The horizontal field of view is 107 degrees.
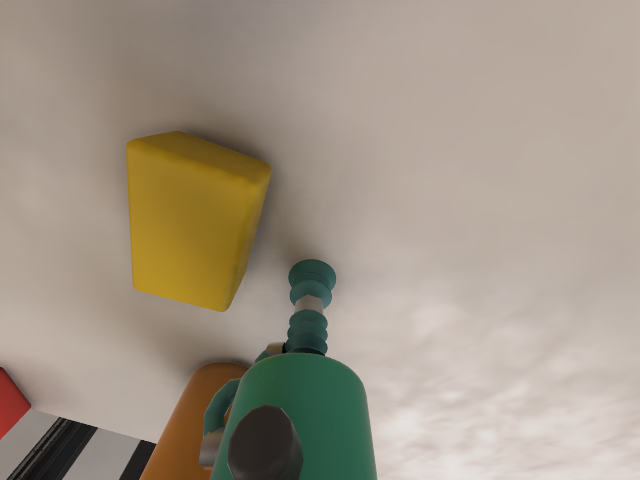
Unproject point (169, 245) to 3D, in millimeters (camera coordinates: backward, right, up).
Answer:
(-82, -52, -2)

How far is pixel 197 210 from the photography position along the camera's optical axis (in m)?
0.075

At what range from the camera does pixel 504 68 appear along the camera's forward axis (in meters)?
0.077

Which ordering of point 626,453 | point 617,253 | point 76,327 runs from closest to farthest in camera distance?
point 617,253, point 76,327, point 626,453

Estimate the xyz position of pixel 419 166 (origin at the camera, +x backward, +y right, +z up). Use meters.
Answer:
(-0.094, 0.039, 0.029)

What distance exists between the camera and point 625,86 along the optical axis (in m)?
0.079

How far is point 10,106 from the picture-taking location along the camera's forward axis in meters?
0.086

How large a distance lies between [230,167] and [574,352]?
22.1 cm

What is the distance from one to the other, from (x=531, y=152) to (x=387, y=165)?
0.054 m

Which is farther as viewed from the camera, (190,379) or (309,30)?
(190,379)

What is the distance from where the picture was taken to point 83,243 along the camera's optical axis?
11.6cm

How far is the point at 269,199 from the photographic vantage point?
0.102 m

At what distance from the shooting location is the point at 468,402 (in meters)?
0.181

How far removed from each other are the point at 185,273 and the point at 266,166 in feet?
0.163

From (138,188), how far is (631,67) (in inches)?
6.30

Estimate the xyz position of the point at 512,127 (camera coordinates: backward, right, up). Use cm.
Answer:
(-8.6, 7.0, 4.1)

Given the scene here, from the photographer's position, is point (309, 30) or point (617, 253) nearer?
point (309, 30)

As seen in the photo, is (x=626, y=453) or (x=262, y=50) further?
(x=626, y=453)

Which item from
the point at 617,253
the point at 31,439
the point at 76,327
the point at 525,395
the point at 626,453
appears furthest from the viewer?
the point at 31,439

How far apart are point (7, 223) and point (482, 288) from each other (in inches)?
9.22

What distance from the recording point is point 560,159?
0.298 feet

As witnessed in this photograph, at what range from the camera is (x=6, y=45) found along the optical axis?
3.05 inches
